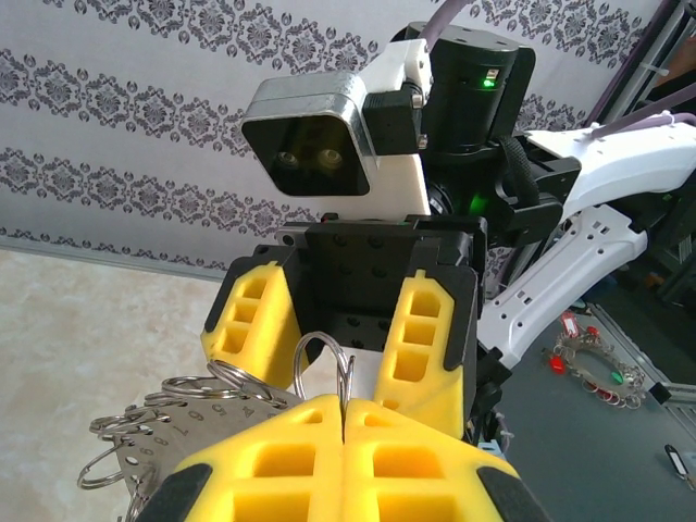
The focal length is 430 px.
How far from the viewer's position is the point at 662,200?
1.296 feet

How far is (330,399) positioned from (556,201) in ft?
0.78

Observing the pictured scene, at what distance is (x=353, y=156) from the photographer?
15.1 cm

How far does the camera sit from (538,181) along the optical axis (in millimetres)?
267

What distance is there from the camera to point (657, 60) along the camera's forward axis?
2.014 ft

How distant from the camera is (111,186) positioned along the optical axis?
0.64 meters

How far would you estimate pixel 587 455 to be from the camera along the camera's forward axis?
58.8cm

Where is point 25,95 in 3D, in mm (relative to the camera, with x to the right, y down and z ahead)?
(-414, -223, 556)

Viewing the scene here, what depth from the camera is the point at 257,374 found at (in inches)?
6.24

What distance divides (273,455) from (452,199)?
0.20m

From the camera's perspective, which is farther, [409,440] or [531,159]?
[531,159]

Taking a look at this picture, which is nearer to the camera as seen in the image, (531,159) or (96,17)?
(531,159)

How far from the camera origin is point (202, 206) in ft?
2.23

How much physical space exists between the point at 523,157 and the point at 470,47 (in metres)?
0.08

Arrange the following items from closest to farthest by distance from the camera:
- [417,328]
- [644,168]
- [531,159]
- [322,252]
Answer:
[417,328]
[322,252]
[531,159]
[644,168]

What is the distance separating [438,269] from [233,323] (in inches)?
3.20

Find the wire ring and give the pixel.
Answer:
(327,364)

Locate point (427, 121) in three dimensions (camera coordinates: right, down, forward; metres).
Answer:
(0.044, -0.072, 0.216)
